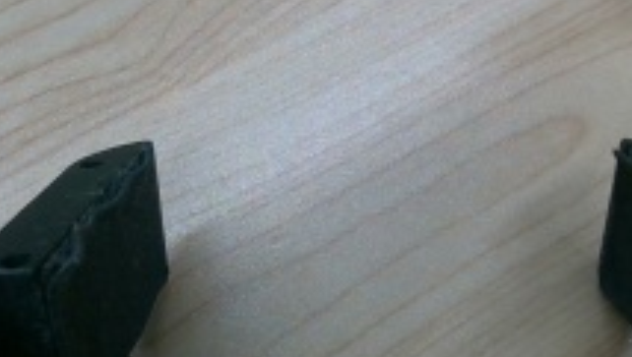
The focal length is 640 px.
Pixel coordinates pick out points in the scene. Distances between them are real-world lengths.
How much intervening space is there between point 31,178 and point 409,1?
78mm

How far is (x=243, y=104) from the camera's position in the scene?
0.386 ft

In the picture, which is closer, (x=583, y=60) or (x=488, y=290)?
(x=488, y=290)

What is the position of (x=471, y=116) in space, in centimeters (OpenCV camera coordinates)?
(2.8, -1.1, 11.5)

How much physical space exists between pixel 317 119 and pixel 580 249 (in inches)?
1.98

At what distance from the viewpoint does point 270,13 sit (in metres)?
0.127

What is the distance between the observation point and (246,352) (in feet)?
0.319

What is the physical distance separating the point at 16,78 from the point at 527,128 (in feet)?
0.309

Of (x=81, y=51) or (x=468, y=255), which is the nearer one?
(x=468, y=255)

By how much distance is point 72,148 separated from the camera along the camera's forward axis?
4.50 inches

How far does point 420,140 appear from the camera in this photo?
114mm

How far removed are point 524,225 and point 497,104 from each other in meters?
0.024

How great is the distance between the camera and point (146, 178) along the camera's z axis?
0.088 metres

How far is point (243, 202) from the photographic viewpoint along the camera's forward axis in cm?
10.9

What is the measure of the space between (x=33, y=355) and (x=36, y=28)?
0.269 ft

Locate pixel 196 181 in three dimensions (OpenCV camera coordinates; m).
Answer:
(-0.020, 0.001, 0.111)

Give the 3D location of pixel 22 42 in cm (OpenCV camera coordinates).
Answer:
(-5.6, -2.6, 12.5)

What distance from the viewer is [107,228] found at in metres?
0.076

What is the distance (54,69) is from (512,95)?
3.35 inches

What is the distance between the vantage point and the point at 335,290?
10.1 cm
